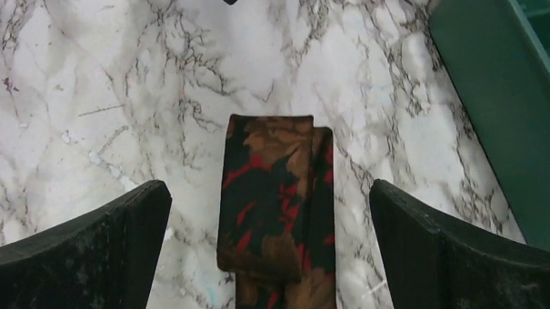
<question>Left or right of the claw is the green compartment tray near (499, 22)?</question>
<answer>right</answer>
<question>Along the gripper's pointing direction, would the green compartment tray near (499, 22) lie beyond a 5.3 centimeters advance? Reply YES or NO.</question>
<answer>YES</answer>
